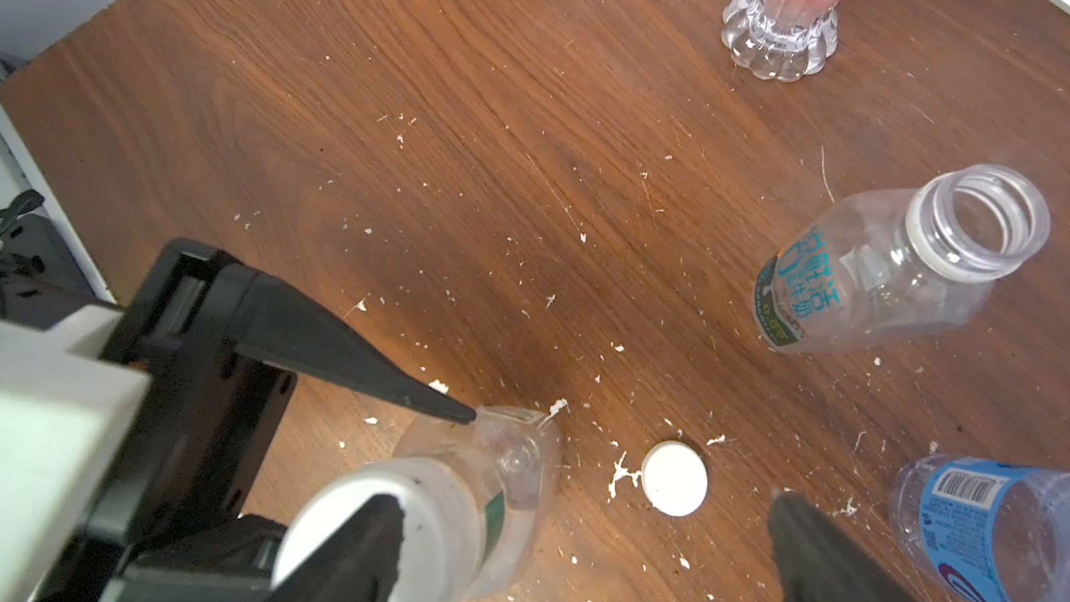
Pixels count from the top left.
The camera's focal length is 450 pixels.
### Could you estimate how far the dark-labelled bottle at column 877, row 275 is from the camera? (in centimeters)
~19.4 cm

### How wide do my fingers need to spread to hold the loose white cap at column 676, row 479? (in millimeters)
~42 mm

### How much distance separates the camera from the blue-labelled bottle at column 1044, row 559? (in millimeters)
~175 mm

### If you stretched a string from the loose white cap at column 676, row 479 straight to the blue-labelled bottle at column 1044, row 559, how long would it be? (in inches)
~6.5 in

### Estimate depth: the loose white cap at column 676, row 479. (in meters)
~0.290 m

